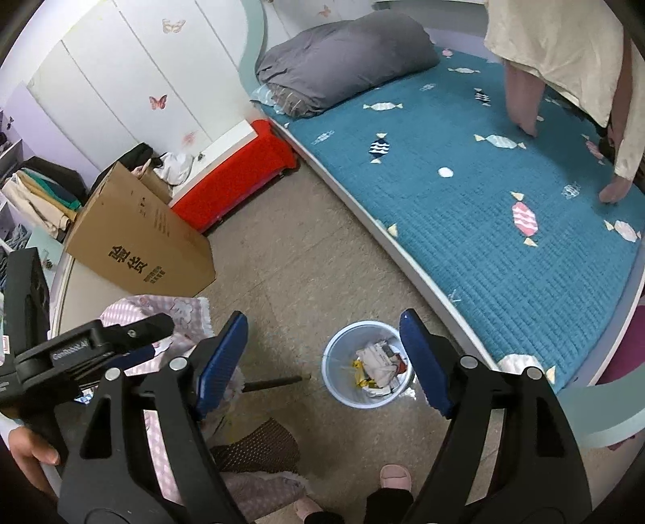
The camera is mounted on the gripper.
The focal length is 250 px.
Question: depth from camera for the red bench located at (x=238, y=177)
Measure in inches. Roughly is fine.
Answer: ~54 in.

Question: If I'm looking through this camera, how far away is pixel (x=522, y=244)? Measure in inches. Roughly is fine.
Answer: ~17 in.

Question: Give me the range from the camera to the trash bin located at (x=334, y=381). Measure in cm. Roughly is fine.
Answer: ~64 cm.

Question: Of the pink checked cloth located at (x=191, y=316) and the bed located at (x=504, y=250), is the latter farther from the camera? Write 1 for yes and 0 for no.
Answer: 0

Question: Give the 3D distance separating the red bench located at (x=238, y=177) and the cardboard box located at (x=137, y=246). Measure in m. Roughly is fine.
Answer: ~0.71 m.

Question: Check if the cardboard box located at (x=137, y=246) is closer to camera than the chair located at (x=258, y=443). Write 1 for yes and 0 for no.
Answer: 0

